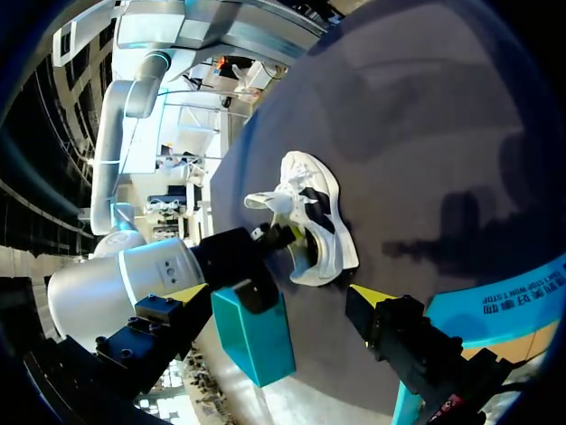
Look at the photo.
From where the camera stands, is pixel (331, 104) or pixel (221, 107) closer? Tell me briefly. Pixel (331, 104), I think.
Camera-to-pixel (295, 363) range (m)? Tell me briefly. The depth is 0.472 meters.
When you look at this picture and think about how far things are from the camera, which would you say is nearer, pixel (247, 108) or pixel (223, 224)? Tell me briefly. Pixel (223, 224) is closer.
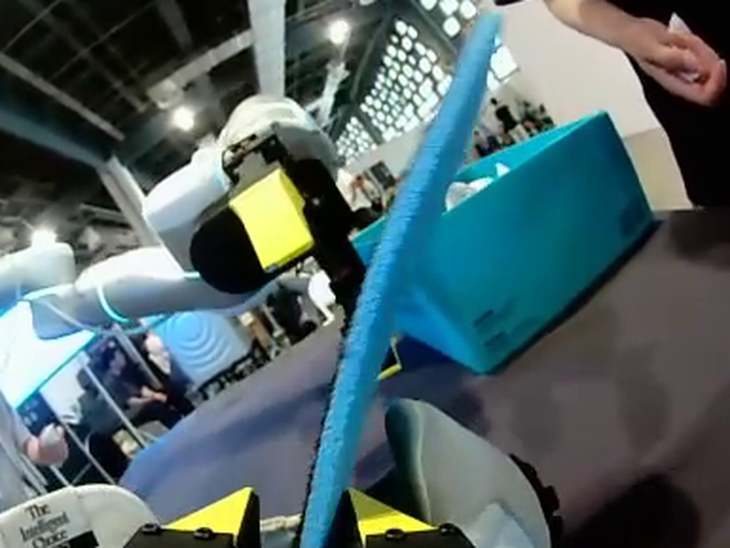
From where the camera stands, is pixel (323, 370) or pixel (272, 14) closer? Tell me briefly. Pixel (323, 370), I think.
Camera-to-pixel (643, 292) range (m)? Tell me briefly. The depth is 0.293 meters.
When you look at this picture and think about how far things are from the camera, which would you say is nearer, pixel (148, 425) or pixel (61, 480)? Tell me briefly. Pixel (61, 480) is closer.
